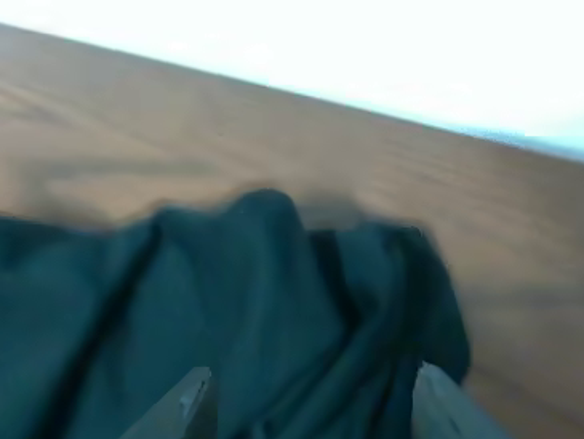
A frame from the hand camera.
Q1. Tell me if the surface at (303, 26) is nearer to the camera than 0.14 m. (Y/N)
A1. N

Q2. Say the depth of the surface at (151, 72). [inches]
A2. 12 in

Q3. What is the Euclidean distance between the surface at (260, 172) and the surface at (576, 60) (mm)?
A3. 147 mm

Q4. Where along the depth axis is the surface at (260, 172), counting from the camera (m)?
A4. 0.26 m

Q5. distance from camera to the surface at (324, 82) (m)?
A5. 0.27 m

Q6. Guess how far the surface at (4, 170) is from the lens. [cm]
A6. 28 cm

